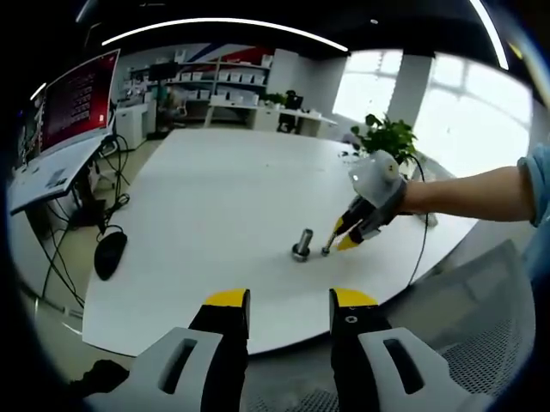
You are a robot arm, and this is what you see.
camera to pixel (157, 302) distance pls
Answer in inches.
approx. 8.1 inches
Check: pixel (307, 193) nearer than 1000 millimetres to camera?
yes
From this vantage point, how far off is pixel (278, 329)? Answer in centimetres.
approx. 22.9 centimetres
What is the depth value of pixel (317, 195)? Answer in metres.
approx. 0.582 metres
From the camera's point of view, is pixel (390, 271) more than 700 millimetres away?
no
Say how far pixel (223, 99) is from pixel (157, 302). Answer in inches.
approx. 116.9 inches
